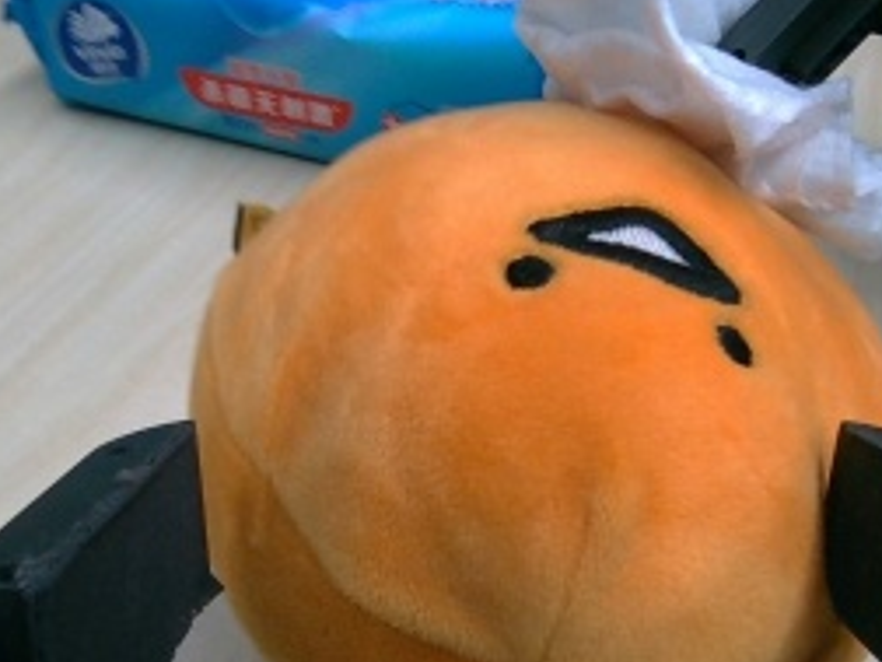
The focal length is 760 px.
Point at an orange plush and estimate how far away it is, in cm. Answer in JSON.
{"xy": [540, 355], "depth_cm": 9.4}
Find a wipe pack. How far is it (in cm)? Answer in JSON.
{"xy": [281, 68], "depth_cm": 24.6}
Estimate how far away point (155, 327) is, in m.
0.221
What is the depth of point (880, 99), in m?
0.351
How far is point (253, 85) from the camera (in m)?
0.254
